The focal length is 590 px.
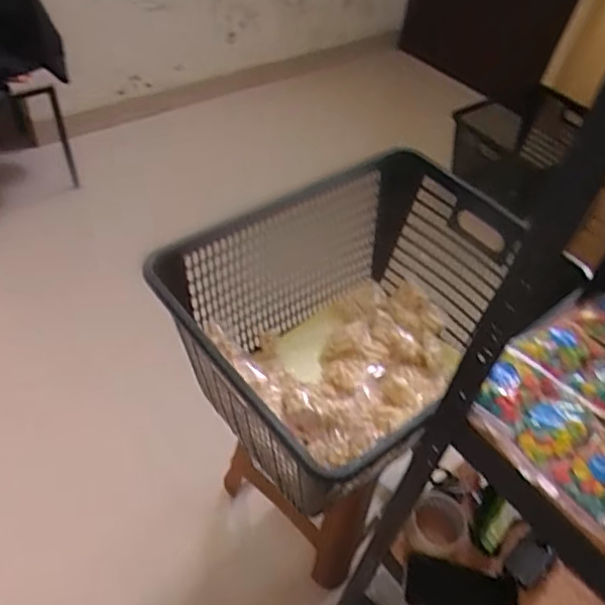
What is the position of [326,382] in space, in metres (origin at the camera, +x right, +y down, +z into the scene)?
(0.041, 0.140, 1.034)

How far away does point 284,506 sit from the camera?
51.28 inches

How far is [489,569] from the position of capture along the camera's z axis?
0.844 meters

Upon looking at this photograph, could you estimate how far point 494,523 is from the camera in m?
0.869

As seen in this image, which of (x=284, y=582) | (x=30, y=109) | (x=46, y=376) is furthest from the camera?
(x=46, y=376)

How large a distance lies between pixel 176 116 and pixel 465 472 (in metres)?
1.744

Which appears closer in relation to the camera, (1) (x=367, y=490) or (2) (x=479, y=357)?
(2) (x=479, y=357)

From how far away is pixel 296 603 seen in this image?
1270mm

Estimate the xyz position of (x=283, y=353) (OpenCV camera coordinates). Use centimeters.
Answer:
(-3.4, 9.4, 109.5)

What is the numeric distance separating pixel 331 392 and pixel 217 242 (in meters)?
0.329

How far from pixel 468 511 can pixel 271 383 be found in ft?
1.204

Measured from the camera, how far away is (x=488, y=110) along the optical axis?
2028mm

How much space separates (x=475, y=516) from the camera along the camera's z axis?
89.0cm

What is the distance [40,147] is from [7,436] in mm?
982

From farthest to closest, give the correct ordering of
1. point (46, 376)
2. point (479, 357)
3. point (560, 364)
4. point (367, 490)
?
point (46, 376) > point (367, 490) > point (560, 364) > point (479, 357)

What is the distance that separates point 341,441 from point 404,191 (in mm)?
445

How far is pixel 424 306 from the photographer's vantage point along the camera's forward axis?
110.8cm

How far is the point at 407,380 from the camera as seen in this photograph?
3.340 ft

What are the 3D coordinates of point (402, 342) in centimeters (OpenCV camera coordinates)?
(17.3, 6.9, 101.9)

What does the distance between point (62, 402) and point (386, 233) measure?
1420mm

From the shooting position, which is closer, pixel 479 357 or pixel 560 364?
pixel 479 357

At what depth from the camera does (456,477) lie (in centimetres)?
93.7

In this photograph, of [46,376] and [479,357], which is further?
[46,376]
